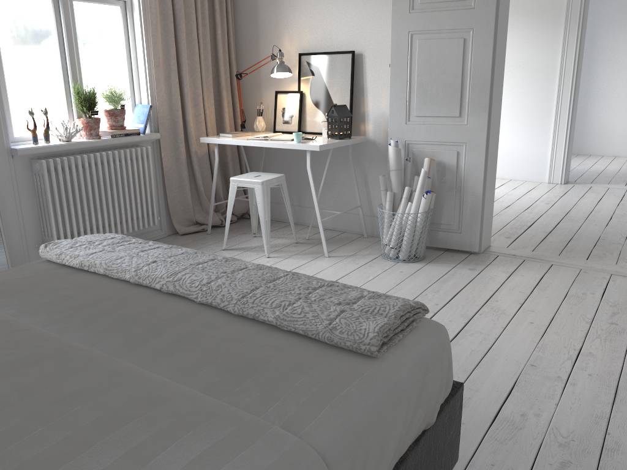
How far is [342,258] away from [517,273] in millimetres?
1133

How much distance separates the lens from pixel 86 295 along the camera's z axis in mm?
1669

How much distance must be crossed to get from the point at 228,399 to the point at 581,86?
8780 mm

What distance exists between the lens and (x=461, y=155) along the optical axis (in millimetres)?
3659

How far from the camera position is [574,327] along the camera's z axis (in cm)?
267

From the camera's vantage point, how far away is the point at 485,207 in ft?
12.3

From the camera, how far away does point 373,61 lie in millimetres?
3933

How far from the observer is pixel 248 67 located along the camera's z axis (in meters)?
4.58

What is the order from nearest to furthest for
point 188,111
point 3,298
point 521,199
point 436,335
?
1. point 436,335
2. point 3,298
3. point 188,111
4. point 521,199

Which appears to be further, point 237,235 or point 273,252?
point 237,235

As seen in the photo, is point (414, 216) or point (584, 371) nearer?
point (584, 371)

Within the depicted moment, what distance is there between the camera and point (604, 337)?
256 cm

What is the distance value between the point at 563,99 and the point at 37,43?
521cm

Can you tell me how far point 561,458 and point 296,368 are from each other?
3.46 feet

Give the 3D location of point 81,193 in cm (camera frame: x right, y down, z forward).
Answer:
(-152, -26, 356)

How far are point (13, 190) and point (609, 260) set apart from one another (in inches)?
151

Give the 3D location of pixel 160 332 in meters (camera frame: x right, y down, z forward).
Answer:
(-0.40, 0.26, 1.42)

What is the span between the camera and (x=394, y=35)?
3640mm

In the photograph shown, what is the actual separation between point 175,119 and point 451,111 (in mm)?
2034

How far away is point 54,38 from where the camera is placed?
11.5 feet

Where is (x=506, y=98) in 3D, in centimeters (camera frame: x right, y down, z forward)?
(226, -157, 636)

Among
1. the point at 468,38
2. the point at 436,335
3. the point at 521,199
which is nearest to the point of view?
the point at 436,335

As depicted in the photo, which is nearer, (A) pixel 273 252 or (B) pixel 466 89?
(B) pixel 466 89
